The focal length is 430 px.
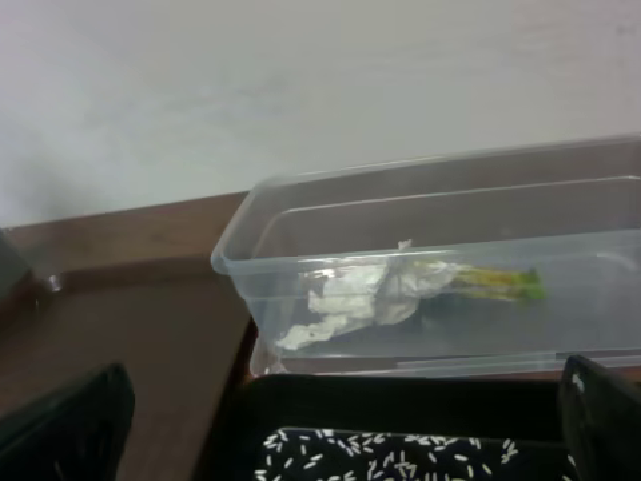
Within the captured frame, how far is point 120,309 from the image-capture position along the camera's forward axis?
446 millimetres

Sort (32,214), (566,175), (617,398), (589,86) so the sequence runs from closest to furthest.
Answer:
(617,398), (566,175), (589,86), (32,214)

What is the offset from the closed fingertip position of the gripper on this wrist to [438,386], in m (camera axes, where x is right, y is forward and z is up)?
(0.065, 0.154, -0.050)

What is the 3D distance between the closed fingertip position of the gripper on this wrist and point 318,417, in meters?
0.20

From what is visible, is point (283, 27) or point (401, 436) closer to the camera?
point (401, 436)

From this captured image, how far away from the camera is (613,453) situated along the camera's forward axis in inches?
2.87

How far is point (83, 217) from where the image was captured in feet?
2.31

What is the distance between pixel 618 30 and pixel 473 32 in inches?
6.45

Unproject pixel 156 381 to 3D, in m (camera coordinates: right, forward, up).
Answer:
(-0.129, 0.346, -0.111)

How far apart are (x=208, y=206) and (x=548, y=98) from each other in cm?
47.4

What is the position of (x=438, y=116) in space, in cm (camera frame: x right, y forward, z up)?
(15.4, 55.5, 16.0)

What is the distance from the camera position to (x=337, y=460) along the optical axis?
25.7 centimetres

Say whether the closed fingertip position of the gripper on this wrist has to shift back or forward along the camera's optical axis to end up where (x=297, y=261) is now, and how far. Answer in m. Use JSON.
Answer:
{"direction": "forward", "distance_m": 0.179}

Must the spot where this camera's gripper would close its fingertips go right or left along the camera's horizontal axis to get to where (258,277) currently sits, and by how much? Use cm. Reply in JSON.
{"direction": "left", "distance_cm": 4.4}

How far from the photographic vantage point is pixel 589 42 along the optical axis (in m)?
0.49

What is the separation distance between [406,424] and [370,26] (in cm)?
44.5

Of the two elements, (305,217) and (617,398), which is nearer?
(617,398)

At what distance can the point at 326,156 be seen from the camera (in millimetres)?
603

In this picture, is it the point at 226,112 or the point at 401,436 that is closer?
the point at 401,436

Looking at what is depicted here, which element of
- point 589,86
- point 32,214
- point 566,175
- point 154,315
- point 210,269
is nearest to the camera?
point 566,175

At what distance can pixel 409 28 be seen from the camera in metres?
0.51

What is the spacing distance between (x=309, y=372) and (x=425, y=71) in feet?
1.30

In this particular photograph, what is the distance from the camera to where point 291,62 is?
21.43 inches

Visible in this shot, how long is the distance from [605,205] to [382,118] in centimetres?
30.2

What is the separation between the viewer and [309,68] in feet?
1.79

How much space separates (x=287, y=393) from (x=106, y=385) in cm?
19.7

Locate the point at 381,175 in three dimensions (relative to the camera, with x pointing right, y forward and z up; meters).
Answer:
(0.051, 0.361, 0.054)
